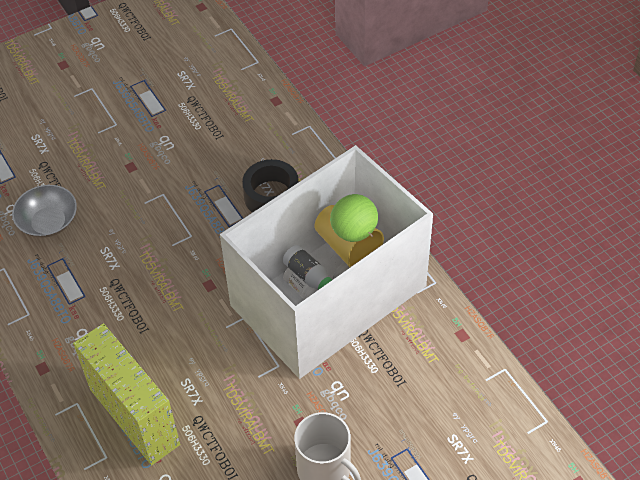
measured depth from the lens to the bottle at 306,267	2.07m
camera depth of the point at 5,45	2.55m
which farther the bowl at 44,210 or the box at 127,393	The bowl
